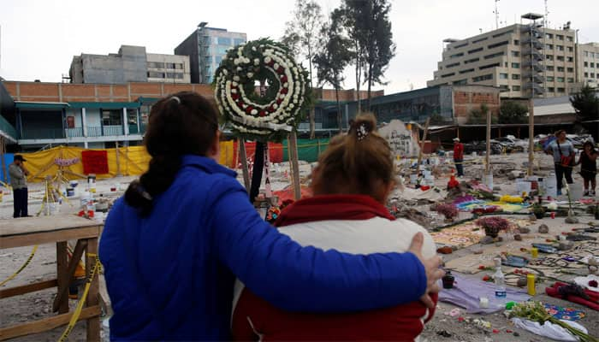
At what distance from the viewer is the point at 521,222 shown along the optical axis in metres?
8.21

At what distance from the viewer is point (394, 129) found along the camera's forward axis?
26.0m

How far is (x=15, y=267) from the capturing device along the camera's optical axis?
6344mm

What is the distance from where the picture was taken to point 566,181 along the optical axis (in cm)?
1168

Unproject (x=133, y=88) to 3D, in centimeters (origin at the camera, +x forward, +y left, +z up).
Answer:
(4003, 1547, 771)

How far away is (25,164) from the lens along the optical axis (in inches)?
880

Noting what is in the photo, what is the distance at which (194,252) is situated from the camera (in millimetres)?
1204

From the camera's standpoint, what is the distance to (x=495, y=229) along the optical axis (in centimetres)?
668

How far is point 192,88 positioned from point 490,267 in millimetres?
39685

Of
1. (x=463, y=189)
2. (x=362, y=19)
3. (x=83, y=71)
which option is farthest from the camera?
(x=83, y=71)

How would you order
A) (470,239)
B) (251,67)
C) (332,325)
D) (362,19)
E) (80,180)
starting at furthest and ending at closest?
(362,19) > (80,180) > (470,239) > (251,67) > (332,325)

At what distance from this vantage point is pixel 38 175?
21984mm

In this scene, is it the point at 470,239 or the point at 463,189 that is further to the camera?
the point at 463,189

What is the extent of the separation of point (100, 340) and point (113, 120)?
121 feet

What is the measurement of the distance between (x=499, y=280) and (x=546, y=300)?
0.50m

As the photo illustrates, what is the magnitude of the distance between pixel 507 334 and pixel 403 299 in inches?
119

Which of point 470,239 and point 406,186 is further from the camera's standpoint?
point 406,186

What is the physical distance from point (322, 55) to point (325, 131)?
9.92 meters

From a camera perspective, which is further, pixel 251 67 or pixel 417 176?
pixel 417 176

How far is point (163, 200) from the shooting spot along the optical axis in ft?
4.15

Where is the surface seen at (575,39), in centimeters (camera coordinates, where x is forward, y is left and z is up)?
(7988, -5143, 2448)

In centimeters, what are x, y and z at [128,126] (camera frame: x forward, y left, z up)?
(3691, 1470, 387)

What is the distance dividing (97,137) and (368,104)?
2281cm
